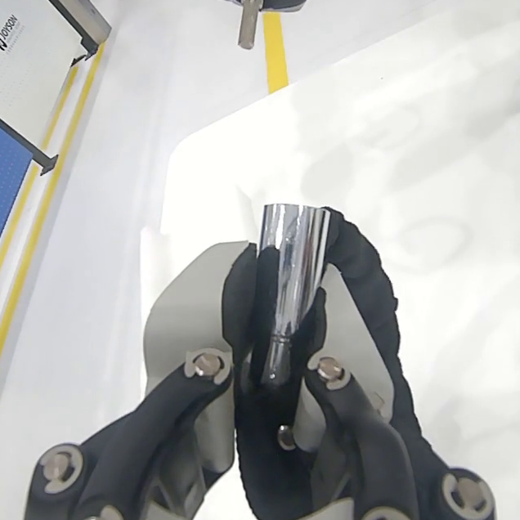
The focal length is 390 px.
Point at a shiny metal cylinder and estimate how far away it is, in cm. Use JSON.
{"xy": [290, 262], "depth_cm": 10.8}
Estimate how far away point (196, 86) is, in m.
2.168
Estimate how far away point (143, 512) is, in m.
0.064
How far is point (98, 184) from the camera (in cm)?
220.6
